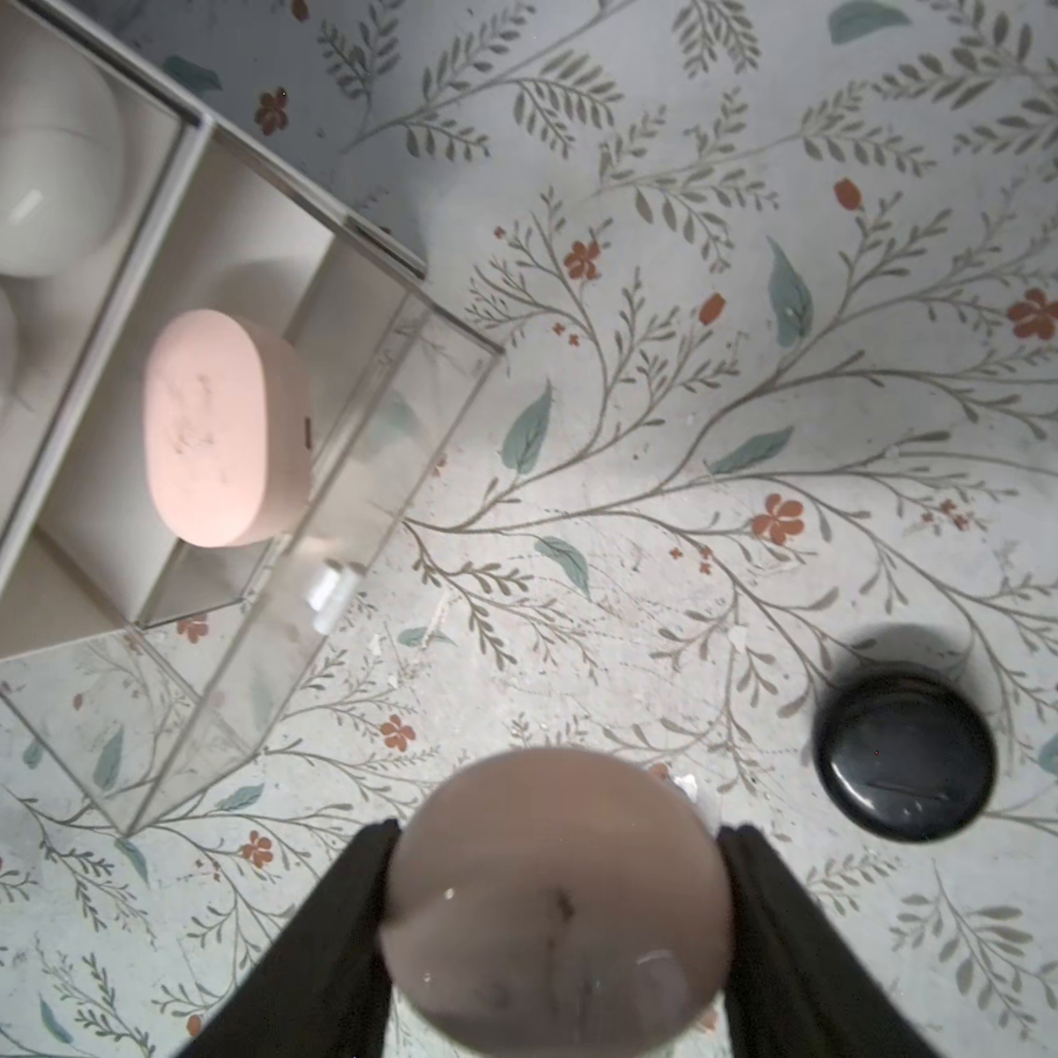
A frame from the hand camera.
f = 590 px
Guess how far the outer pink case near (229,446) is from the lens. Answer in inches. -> I'd estimate 6.1in.
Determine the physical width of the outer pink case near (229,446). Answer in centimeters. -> 4.3cm or so.
